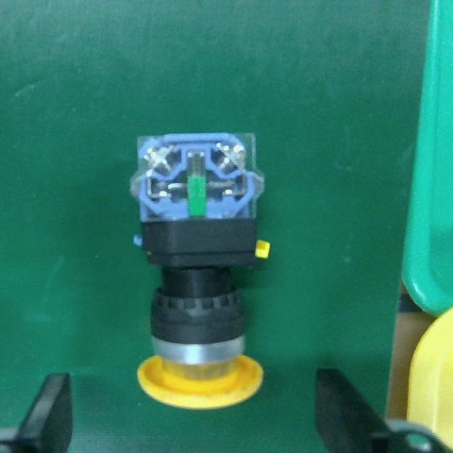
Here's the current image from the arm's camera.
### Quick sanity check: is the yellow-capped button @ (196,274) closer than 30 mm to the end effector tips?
No.

